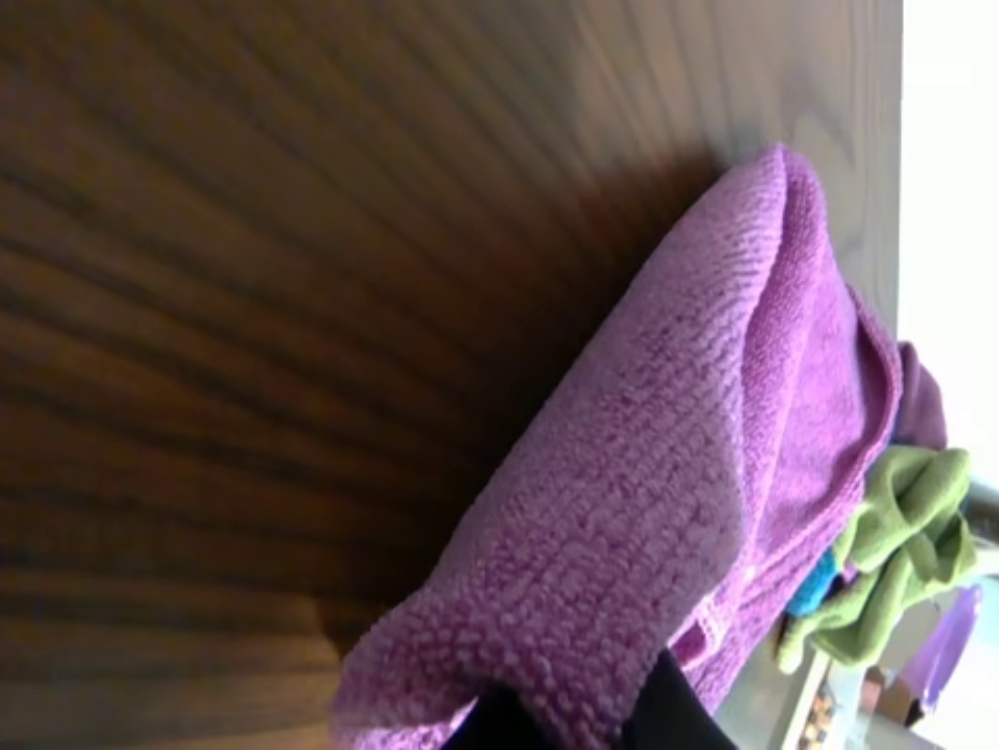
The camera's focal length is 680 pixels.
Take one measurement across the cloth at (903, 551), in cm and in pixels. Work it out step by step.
Actual size ≈ 17.9 cm
Endpoints: (844, 663), (959, 450)
Size in the image = sqrt((959 - 844)^2 + (663 - 450)^2) = 242 px
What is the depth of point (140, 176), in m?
0.06
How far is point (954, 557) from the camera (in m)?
0.44
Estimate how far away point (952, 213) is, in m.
0.46
